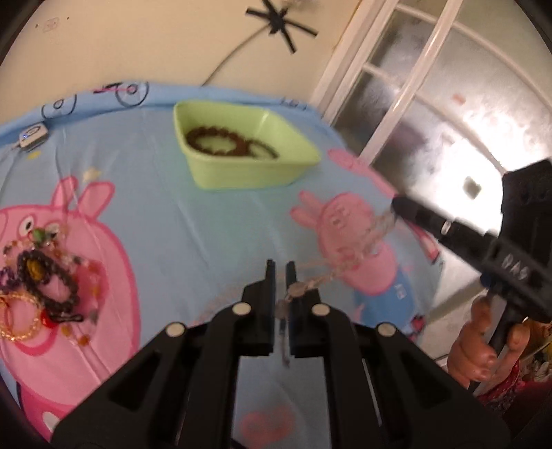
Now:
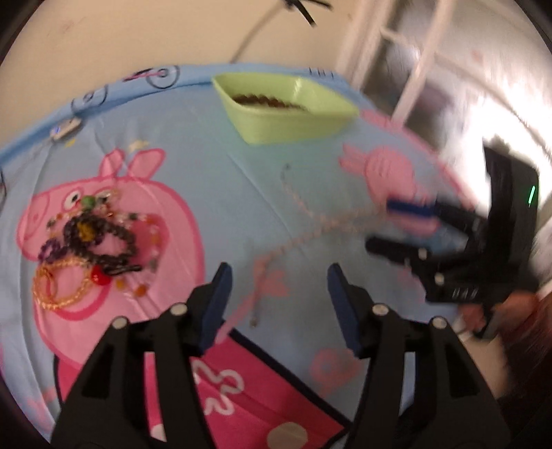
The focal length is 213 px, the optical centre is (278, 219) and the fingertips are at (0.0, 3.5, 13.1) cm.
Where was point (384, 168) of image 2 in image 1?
[341, 218]
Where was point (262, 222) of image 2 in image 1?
[198, 284]
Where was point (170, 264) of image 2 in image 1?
[109, 319]
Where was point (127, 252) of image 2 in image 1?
[69, 300]
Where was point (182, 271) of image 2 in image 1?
[119, 328]
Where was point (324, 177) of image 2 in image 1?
[272, 231]
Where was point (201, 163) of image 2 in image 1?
[147, 207]
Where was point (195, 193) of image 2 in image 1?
[136, 243]
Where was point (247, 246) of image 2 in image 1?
[181, 309]
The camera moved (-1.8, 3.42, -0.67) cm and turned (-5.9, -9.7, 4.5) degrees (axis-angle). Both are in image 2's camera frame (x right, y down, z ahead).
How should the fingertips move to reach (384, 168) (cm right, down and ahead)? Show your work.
Same point in image 1: (341, 218)
Lens distortion: too large to triangulate
Estimated depth ≈ 26.4 cm
Right of the camera ≈ 14.6 cm
Down from the camera ≈ -7.0 cm
From the fingertips = (right, down, depth) - fingertips = (14.6, -7.0, 26.4) - (0.0, 3.5, 13.1) = (14.6, -10.5, 13.3) cm
Is that point where the fingertips would close? no
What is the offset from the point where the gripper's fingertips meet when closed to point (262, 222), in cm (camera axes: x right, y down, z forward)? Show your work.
Same point in image 1: (198, 284)
Lens distortion: too large to triangulate
Estimated depth ≈ 16.8 cm
Right of the camera = (x - centre x) · depth / focal length = (262 - 278) · 16.8 / 213 = -1.3 cm
Down from the camera = (y - centre y) · depth / focal length = (222 - 219) · 16.8 / 213 = 0.2 cm
From the fingertips = (right, down, depth) - fingertips = (-1.3, 0.2, 16.8) - (0.0, 3.5, 13.1) = (-1.3, -3.3, 3.7) cm
Is that point where the fingertips would close? no
